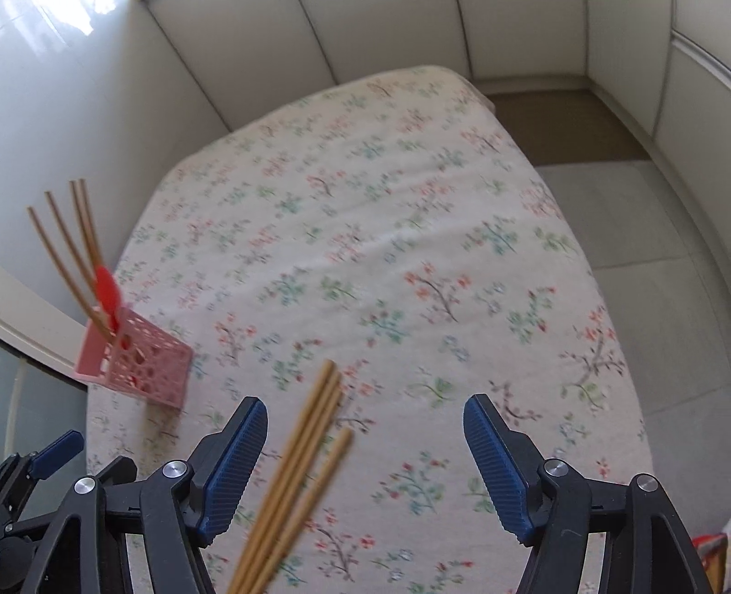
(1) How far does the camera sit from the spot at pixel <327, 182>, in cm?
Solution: 39.1 centimeters
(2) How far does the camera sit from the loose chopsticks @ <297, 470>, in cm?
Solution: 23.9 centimeters
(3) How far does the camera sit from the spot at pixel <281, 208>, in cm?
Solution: 39.6 centimeters
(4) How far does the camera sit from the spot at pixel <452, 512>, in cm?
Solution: 19.6 centimeters
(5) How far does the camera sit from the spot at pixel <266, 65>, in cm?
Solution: 76.5 centimeters
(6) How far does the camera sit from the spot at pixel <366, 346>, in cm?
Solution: 27.3 centimeters
